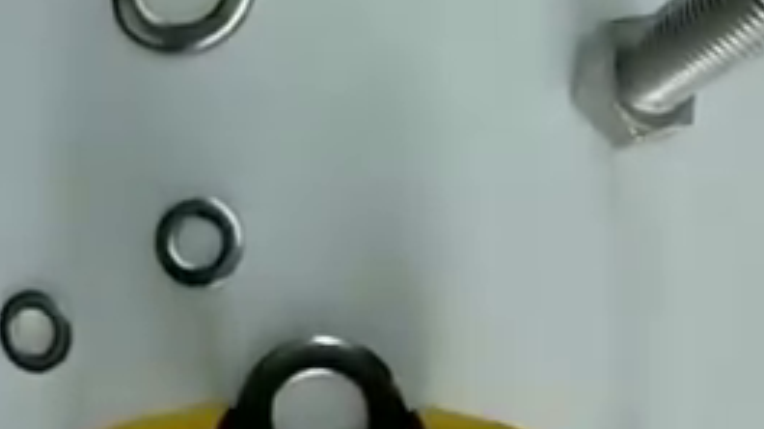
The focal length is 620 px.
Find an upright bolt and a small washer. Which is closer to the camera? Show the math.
Upright bolt: pixel (695, 36), depth ≈ 9.4 cm
Small washer: pixel (198, 239), depth ≈ 13.0 cm
Depths: 9.4 < 13.0
Closer: upright bolt
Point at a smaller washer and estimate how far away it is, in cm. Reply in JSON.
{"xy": [36, 328], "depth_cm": 12.7}
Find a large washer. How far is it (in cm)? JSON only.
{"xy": [319, 366], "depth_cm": 12.3}
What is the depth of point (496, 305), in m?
0.126
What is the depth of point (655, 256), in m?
0.127
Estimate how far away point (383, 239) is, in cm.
13.0
